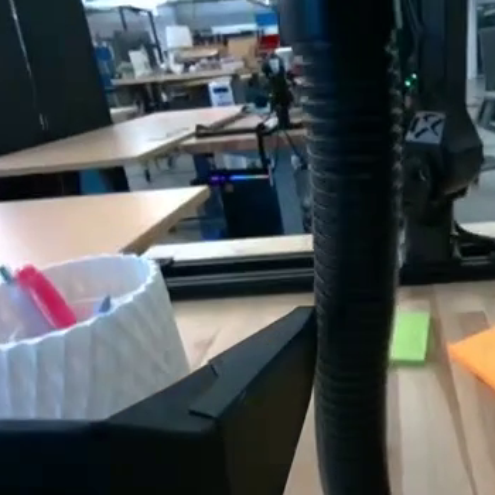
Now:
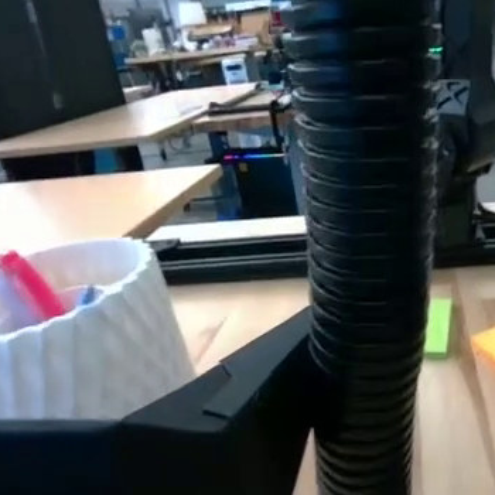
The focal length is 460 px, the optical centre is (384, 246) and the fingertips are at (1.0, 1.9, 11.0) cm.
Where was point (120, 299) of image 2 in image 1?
[132, 308]
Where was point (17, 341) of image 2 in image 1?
[43, 345]
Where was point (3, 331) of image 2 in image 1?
[26, 336]
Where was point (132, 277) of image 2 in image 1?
[141, 289]
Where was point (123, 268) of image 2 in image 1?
[133, 280]
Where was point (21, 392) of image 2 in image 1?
[45, 391]
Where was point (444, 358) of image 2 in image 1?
[422, 365]
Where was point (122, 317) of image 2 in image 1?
[133, 325]
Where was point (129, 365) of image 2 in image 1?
[138, 368]
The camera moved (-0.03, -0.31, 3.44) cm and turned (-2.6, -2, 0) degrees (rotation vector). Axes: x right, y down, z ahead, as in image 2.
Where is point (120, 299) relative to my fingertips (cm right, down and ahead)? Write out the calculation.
Match in image 1: (132, 308)
Lens distortion: small
With the camera's turn undone = (132, 308) rotated by (2.6, 2, 0) degrees = (154, 286)
Disparity in x = 154 − 120 = 34 px
Pixels from centre = 154 − 384 = -230 px
Depth = (focal length × move right − pixels from centre × move ahead) ÷ disparity = (460 × (-0.03) − (-230) × 3.44) ÷ 34 = (-13.8 − (-791.2)) ÷ 34 = 777.4 ÷ 34 = 22.9 cm
Right of the camera ≈ -13.3 cm
Down from the camera ≈ 2.6 cm
From the fingertips = (right, down, depth) − fingertips = (-13.3, 2.6, 22.9) − (1.0, 1.9, 11.0) = (-14.3, 0.7, 11.9) cm
Is that point where the fingertips would close? no
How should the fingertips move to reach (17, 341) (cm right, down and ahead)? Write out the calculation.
Match in image 1: (43, 345)
Lens distortion: small
With the camera's turn undone = (43, 345) rotated by (2.6, 2, 0) degrees = (70, 321)
Disparity in x = 70 − 17 = 53 px
Pixels from centre = 70 − 384 = -314 px
Depth = (focal length × move right − pixels from centre × move ahead) ÷ disparity = (460 × (-0.03) − (-314) × 3.44) ÷ 53 = (-13.8 − (-1080.16)) ÷ 53 = 1066.36 ÷ 53 = 20.1 cm
Right of the camera ≈ -16.3 cm
Down from the camera ≈ 4.2 cm
From the fingertips = (right, down, depth) − fingertips = (-16.3, 4.2, 20.1) − (1.0, 1.9, 11.0) = (-17.3, 2.3, 9.1) cm
Is that point where the fingertips would close? no
